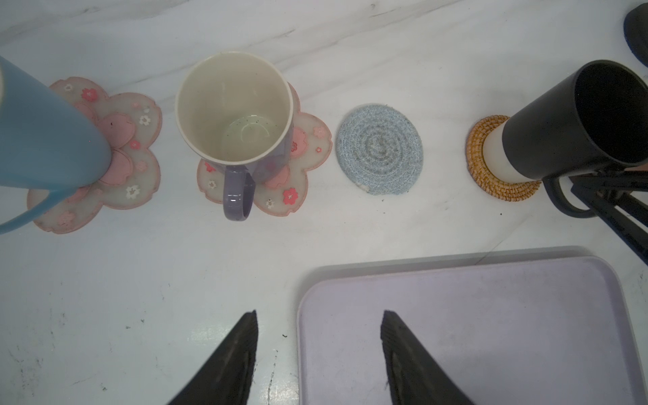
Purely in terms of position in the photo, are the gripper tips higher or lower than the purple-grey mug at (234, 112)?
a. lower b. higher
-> a
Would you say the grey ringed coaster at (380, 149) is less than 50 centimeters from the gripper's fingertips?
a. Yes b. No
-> a
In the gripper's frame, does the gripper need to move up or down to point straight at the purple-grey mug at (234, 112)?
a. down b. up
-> b
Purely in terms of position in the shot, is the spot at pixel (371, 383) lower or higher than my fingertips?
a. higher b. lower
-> b
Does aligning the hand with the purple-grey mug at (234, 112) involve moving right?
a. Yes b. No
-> b
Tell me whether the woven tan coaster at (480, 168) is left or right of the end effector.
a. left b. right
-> b
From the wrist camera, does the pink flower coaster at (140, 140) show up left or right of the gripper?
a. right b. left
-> b
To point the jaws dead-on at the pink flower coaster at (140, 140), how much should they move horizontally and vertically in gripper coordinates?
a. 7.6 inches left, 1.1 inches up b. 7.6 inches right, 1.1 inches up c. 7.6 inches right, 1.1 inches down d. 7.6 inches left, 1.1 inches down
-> a
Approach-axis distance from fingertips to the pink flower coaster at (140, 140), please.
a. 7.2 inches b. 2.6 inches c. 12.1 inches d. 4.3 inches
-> a
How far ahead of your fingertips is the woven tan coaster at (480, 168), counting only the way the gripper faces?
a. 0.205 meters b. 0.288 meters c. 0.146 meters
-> a
